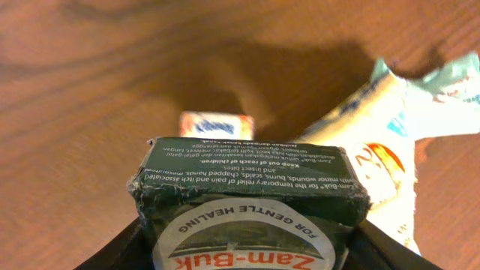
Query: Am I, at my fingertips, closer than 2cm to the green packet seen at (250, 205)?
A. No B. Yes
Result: A
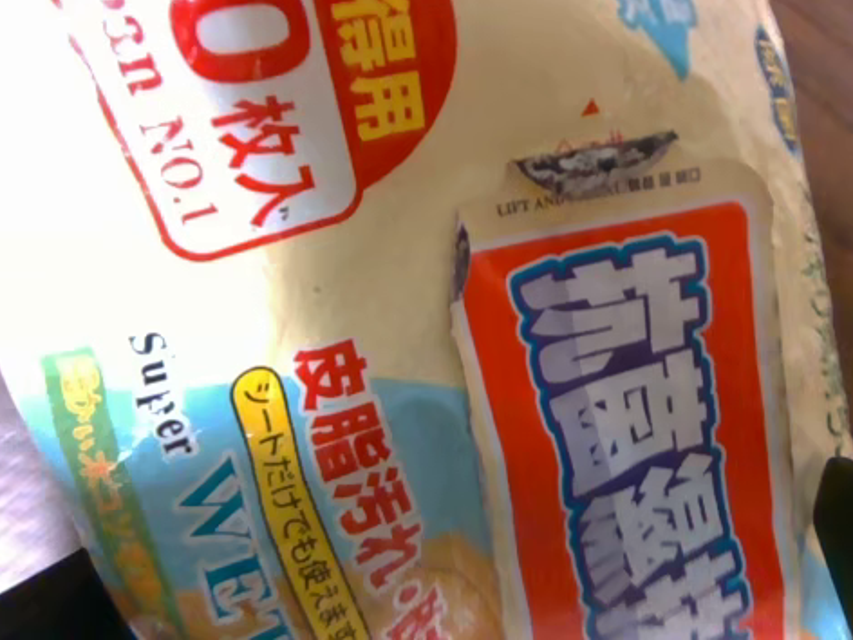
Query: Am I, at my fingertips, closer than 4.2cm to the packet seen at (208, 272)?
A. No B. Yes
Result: A
